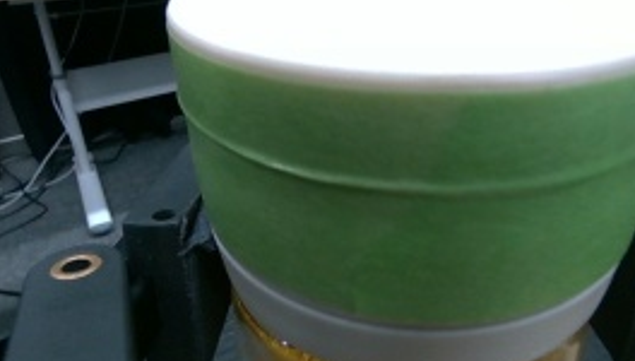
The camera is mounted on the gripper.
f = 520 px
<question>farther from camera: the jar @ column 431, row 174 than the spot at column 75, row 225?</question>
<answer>No</answer>
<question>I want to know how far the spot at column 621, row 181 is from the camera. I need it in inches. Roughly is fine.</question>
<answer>Depth: 2 in.</answer>
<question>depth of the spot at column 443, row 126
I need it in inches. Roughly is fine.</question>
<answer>Its depth is about 2 in.</answer>
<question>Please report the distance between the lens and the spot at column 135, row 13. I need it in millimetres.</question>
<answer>Looks like 1641 mm.</answer>
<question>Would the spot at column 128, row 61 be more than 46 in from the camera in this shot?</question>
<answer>Yes</answer>
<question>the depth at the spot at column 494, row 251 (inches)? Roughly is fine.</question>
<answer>About 2 in from the camera.</answer>
